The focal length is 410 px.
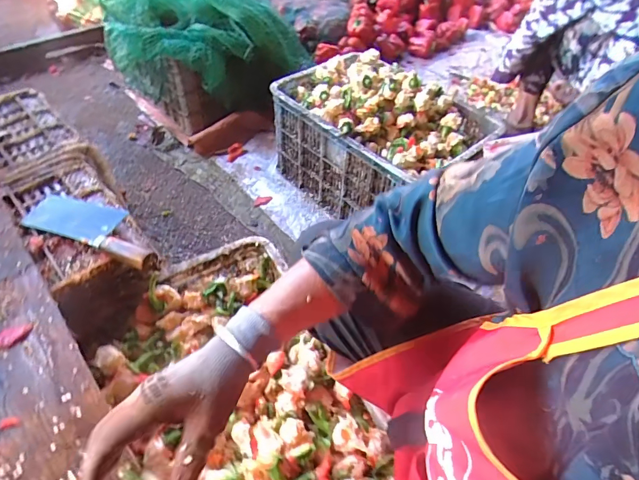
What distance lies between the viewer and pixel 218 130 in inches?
51.04

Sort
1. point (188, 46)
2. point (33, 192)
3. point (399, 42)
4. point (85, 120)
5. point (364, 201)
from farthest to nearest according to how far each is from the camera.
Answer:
point (399, 42) → point (85, 120) → point (188, 46) → point (364, 201) → point (33, 192)

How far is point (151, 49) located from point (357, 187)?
0.740 m

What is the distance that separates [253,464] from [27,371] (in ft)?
0.921

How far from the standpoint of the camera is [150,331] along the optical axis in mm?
628

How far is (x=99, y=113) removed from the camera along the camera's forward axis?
1.428 metres

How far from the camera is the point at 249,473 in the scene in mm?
434

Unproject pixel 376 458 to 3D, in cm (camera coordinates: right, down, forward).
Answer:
(6.6, 25.4, 47.5)

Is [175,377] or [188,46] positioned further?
[188,46]

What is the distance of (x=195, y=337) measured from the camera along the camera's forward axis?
2.053 feet

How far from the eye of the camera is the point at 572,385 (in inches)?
9.14

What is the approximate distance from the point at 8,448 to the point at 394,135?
0.917m

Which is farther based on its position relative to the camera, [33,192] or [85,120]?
[85,120]

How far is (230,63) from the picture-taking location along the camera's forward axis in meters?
1.227

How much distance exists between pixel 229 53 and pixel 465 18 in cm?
120.6

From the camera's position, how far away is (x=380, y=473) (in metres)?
0.471

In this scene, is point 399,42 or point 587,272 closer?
point 587,272

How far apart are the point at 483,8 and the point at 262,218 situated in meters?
1.582

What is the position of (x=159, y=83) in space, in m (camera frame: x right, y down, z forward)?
(-0.508, -0.498, 1.301)

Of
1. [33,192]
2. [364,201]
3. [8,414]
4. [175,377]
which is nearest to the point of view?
[175,377]

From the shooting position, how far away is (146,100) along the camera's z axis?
137.8 cm

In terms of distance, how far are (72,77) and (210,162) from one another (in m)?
0.772

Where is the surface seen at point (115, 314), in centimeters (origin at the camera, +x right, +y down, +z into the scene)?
(-31.6, 11.5, 63.1)
